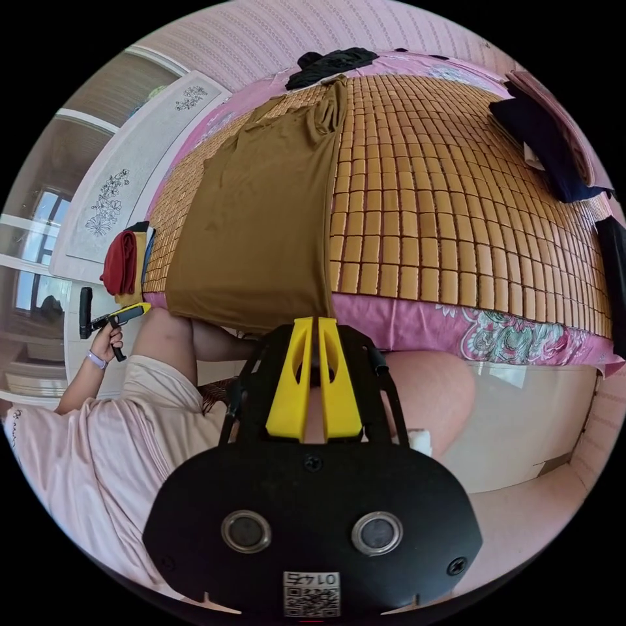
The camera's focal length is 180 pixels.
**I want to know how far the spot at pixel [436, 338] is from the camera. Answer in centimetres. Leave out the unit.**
17.6

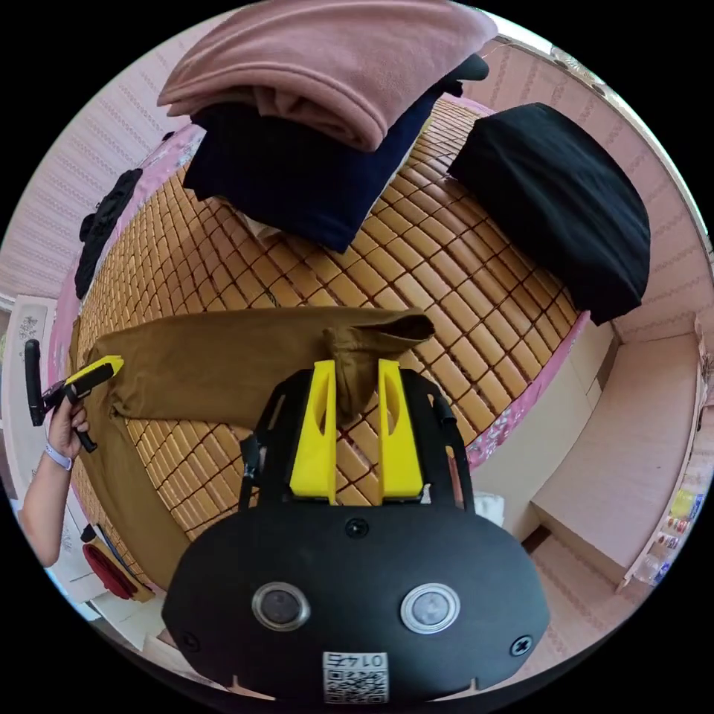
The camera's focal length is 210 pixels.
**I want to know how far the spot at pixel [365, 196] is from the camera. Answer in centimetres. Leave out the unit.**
12.0

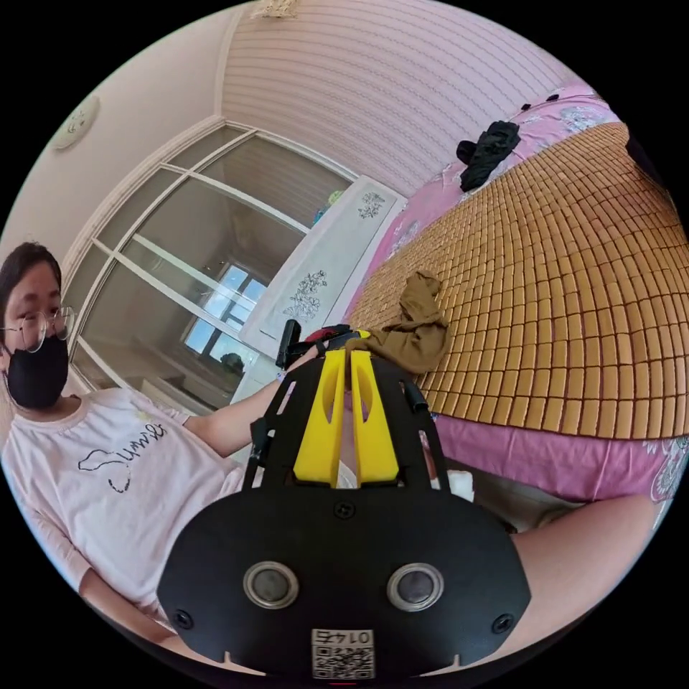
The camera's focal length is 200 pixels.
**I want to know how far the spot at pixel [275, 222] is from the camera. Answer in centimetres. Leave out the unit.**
137.7

